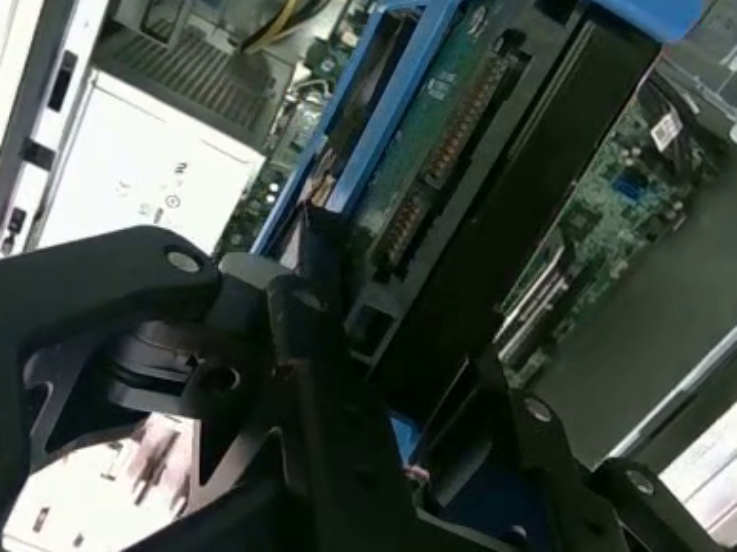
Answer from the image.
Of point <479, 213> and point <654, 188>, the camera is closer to point <479, 213>.
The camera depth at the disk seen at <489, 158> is 12cm.
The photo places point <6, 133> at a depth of 32cm.
